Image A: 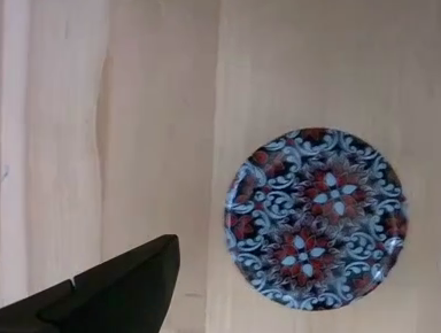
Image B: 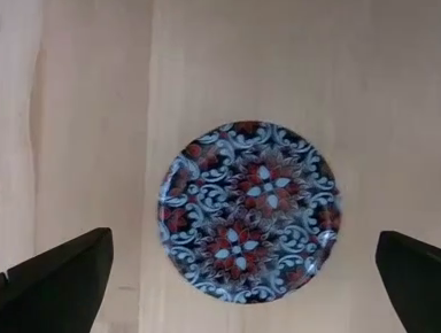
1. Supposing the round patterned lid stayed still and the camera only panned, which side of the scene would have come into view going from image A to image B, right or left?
right
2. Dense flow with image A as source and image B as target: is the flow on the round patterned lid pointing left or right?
left
